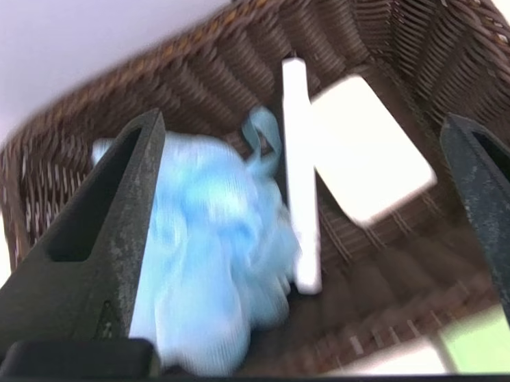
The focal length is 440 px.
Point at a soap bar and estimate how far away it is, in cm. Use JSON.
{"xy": [367, 150], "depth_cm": 27.9}
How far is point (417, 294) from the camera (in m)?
0.208
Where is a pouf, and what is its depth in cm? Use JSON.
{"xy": [213, 248], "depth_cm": 21.9}
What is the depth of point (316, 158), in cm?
28.7
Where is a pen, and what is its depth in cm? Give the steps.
Pixel: (300, 176)
Edge pixels: (293, 57), (308, 294)
Size in the image = sqrt((308 - 293)**2 + (294 - 57)**2) = 237 px
Real size ~ 15.5 cm
Distance = focal length * real size / size in the image = 440 * 15.5 / 237 = 28.8 cm
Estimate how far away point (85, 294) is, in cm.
6.9
